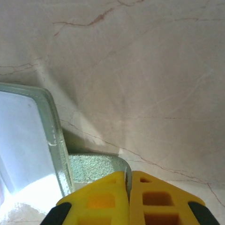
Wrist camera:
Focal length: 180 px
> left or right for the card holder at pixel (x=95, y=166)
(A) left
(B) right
A
